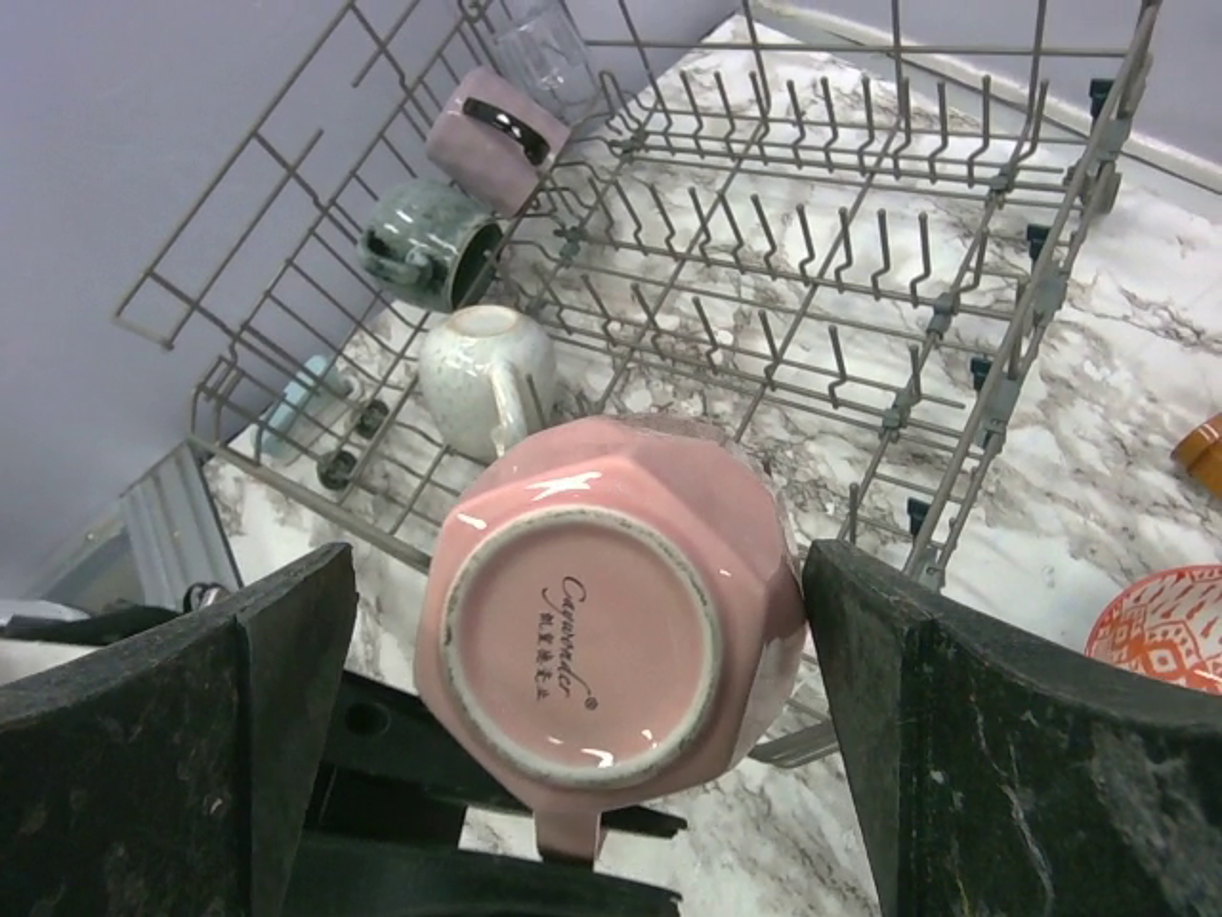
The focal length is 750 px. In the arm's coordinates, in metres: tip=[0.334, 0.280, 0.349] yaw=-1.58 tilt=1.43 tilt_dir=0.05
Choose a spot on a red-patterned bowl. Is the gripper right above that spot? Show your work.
Red-patterned bowl: at (1159, 629)
Spot straight below the gripper: (580, 554)
Error right in the picture: about 0.180 m
Error up in the picture: about 0.054 m (measured in the arm's xy plane; from this camera angle, the point appears below the landing spot)
Picture right, in the arm's axes = (cos(yaw), sin(yaw)) = (cos(-1.58), sin(-1.58)) = (-0.009, -1.000)
Picture up, in the arm's axes = (-sin(yaw), cos(yaw)) = (1.000, -0.009)
Move = error right * picture right + error up * picture up = 0.180 * (-0.009, -1.000) + 0.054 * (1.000, -0.009) = (0.052, -0.180) m
Target = tip + move = (0.334, 0.280) + (0.052, -0.180) = (0.386, 0.100) m
Length of the move = sqrt(0.052^2 + (-0.180)^2) = 0.187 m
Lined up (within 0.02 m)? 0.187 >= 0.02, so no
